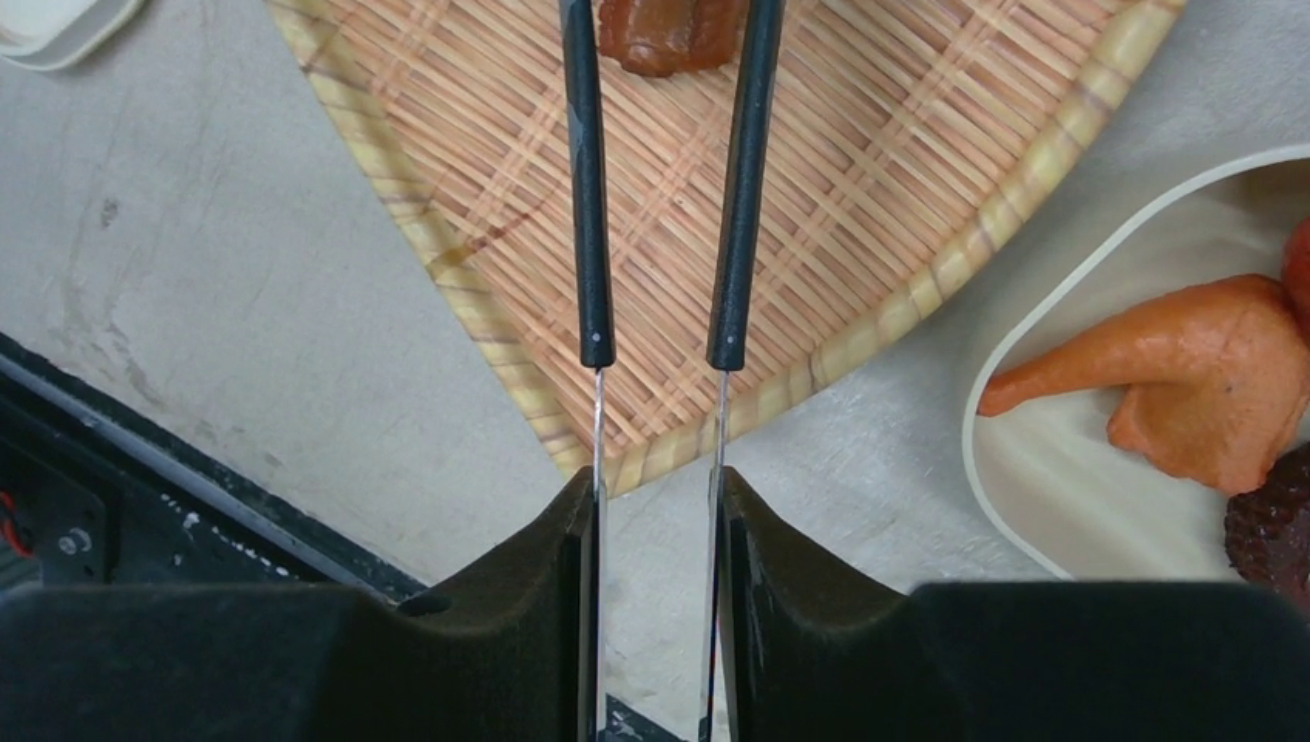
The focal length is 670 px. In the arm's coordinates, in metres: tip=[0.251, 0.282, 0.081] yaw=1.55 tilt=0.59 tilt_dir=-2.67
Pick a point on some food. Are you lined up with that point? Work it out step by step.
Food: pixel (1207, 354)
Where the gripper would land: (701, 439)
Error right in the picture ≈ 0.112 m
Error up in the picture ≈ 0.032 m
Picture right, in the arm's axes = (cos(yaw), sin(yaw)) = (cos(1.55), sin(1.55)) = (0.021, 1.000)
Picture up, in the arm's axes = (-sin(yaw), cos(yaw)) = (-1.000, 0.021)
Move = error right · picture right + error up · picture up = 0.112 · (0.021, 1.000) + 0.032 · (-1.000, 0.021) = (-0.030, 0.113) m
Goal = tip + move = (0.251, 0.282) + (-0.030, 0.113) = (0.221, 0.395) m
Distance to move = √((-0.030)² + 0.113²) = 0.117 m
Lined up (within 0.02 m)? 0.117 ≥ 0.02, so no
